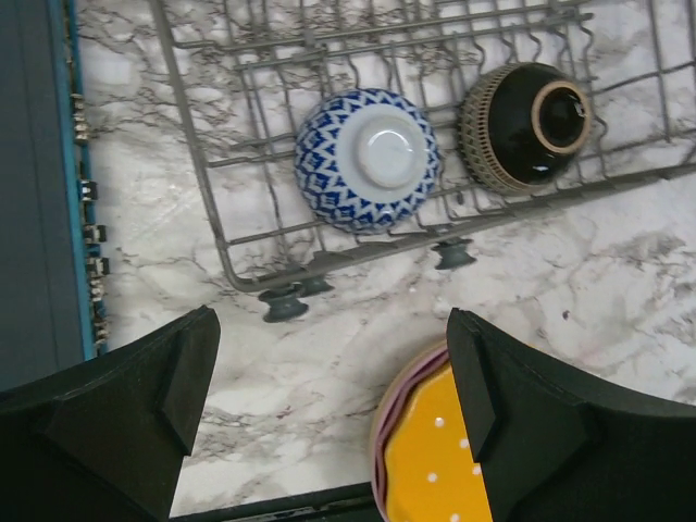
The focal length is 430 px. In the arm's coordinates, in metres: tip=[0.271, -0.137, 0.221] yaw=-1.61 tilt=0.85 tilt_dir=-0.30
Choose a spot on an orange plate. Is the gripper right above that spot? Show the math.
Orange plate: pixel (433, 475)
Where the gripper would land: (288, 287)
Offset right in the image ≈ 0.122 m
Offset up in the image ≈ -0.163 m
Image right, in the arm's axes = (cos(yaw), sin(yaw)) = (cos(-1.61), sin(-1.61)) = (-0.039, -0.999)
Image up, in the arm's axes = (-sin(yaw), cos(yaw)) = (0.999, -0.039)
Move = offset right × image right + offset up × image up = 0.122 × (-0.039, -0.999) + (-0.163) × (0.999, -0.039) = (-0.168, -0.116) m
Target = tip + move = (0.271, -0.137) + (-0.168, -0.116) = (0.103, -0.253) m
Distance to move = √((-0.168)² + (-0.116)²) = 0.204 m
Lined up (within 0.02 m)? 0.204 ≥ 0.02, so no
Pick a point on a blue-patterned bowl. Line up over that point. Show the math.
Blue-patterned bowl: pixel (365, 147)
Where the gripper would land: (288, 287)
Offset right in the image ≈ 0.057 m
Offset up in the image ≈ 0.091 m
Image right, in the arm's axes = (cos(yaw), sin(yaw)) = (cos(-1.61), sin(-1.61)) = (-0.039, -0.999)
Image up, in the arm's axes = (-sin(yaw), cos(yaw)) = (0.999, -0.039)
Move = offset right × image right + offset up × image up = 0.057 × (-0.039, -0.999) + 0.091 × (0.999, -0.039) = (0.089, -0.060) m
Target = tip + move = (0.271, -0.137) + (0.089, -0.060) = (0.360, -0.197) m
Distance to move = √(0.089² + (-0.060)²) = 0.107 m
Lined up already (within 0.02 m)? 0.107 ≥ 0.02, so no
